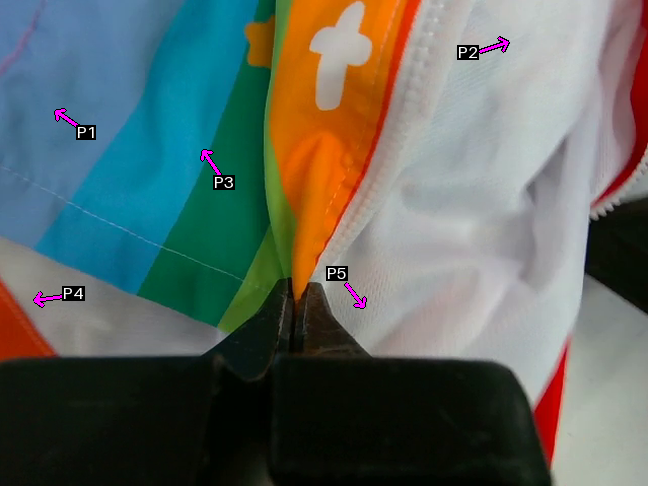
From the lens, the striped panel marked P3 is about 16 centimetres away.
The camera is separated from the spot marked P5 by 16 centimetres.
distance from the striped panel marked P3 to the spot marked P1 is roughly 6 centimetres
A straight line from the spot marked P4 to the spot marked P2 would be 21 centimetres long.
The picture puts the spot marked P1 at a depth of 15 centimetres.
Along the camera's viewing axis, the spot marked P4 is 15 centimetres out.
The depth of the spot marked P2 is 15 centimetres.
